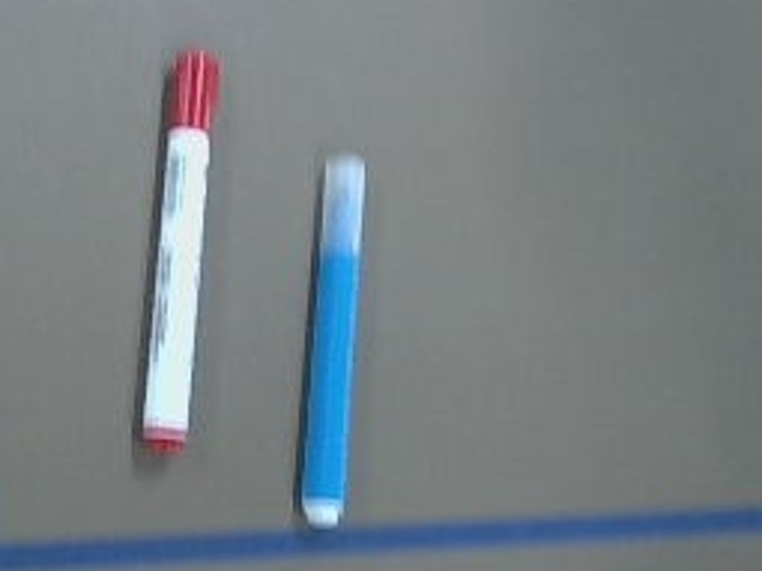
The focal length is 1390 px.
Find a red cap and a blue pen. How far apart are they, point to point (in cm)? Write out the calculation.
Red cap: pixel (195, 79), depth ≈ 51.4 cm
Blue pen: pixel (342, 222), depth ≈ 52.3 cm
Gap across the image ≈ 7.6 cm
Depth gap = 52.3 - 51.4 = 0.9 cm
Total distance = √(gap across the image² + depth gap²) = √(7.6² + 0.9²) = 7.7 cm
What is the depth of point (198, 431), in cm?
50.1
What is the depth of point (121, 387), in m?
0.495
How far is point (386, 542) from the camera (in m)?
0.516
